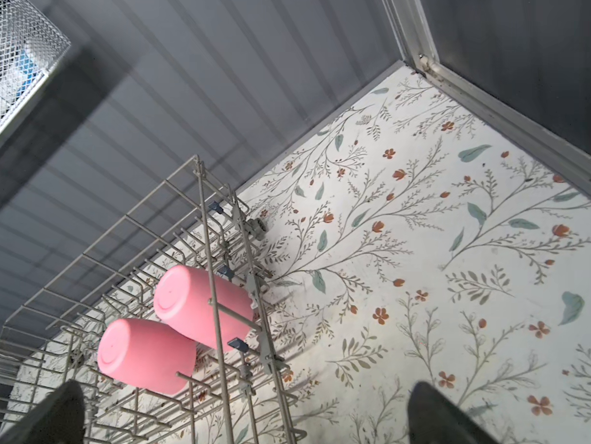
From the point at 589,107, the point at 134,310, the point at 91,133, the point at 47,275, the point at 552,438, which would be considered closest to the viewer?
the point at 552,438

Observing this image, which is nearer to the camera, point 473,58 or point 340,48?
point 473,58

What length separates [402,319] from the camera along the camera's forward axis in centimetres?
36.4

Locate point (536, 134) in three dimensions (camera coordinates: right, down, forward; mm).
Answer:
(277, -97, 429)

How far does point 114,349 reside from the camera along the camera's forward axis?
1.161 ft

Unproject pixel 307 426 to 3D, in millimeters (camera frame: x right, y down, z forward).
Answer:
(10, 202, 358)

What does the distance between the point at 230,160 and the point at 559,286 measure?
1.602ft

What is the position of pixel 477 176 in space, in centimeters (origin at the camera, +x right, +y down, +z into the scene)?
(19.7, -4.8, 39.8)

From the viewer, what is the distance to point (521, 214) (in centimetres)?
35.6

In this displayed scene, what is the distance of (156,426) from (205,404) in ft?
0.373

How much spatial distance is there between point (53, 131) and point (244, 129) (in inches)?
12.56

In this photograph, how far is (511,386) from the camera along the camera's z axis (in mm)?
298

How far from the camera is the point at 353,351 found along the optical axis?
0.372 m

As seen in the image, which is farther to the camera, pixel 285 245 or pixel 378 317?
pixel 285 245

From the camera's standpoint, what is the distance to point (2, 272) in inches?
24.63

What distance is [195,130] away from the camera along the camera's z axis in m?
0.556

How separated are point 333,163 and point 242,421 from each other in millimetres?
360

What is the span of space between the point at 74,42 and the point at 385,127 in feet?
1.521

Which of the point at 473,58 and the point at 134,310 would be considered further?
the point at 134,310

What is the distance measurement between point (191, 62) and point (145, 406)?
19.92 inches

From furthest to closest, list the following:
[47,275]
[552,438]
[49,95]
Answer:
[47,275] > [49,95] > [552,438]

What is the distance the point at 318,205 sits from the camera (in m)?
0.501

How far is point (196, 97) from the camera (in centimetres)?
52.0
